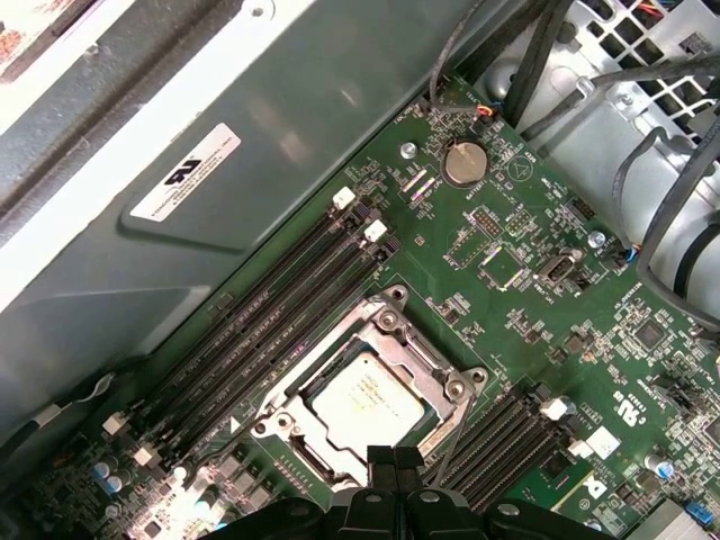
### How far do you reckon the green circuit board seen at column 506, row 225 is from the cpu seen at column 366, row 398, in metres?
0.107 m

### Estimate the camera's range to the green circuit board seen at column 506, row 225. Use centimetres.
21.6 cm

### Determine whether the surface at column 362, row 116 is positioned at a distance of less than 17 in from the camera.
Yes

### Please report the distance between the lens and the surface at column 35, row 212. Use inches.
2.7 in

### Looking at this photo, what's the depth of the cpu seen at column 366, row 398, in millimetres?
209 mm

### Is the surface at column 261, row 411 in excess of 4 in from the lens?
Yes

